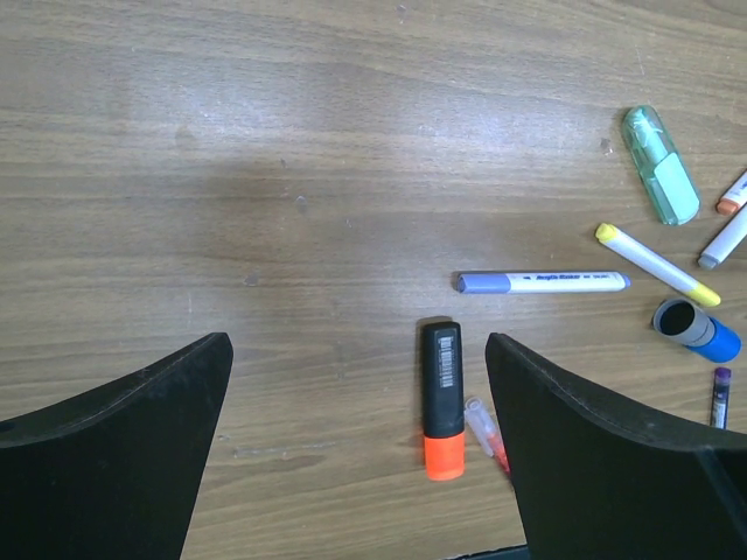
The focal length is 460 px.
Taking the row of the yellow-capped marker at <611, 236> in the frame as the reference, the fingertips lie below it.
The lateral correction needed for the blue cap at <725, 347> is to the right.
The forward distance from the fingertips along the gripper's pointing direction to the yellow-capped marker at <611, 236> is 13.1 cm.
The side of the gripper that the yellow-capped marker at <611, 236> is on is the right.
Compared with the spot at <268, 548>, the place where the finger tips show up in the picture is higher.
